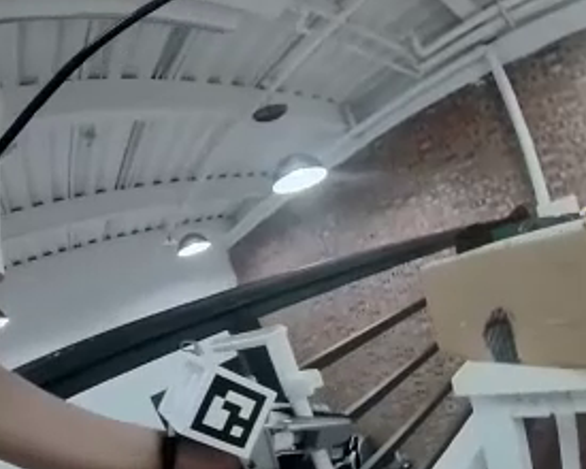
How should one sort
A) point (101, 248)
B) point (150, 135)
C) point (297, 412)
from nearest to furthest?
point (297, 412) < point (150, 135) < point (101, 248)

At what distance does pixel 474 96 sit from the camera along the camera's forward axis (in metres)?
2.690

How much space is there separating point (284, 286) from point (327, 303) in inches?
132.09

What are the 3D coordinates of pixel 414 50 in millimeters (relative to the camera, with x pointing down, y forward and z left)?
(-1637, 2671, -948)

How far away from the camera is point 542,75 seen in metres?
2.248

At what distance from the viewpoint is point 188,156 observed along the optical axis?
11.369ft

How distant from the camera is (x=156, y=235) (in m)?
4.480

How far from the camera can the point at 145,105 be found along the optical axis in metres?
2.268

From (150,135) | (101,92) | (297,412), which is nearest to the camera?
(297,412)

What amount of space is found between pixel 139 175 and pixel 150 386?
8.068ft

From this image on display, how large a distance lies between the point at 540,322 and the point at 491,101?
3054 mm

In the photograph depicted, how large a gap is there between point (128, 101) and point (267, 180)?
2387mm

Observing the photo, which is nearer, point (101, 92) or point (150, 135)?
point (101, 92)

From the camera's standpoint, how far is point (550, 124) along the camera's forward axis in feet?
7.305

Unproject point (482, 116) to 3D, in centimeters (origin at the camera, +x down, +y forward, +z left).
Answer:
(-114.5, 264.6, -159.2)

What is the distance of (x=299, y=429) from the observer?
10.80 inches

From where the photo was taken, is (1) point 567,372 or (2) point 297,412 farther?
(2) point 297,412

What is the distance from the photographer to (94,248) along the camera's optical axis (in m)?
4.003

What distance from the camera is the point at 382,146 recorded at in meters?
3.415

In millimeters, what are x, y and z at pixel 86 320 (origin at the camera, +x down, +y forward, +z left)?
(877, 3658, 2545)

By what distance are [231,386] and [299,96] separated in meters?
3.397

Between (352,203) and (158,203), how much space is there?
2.136 metres

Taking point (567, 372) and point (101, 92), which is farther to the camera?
point (101, 92)
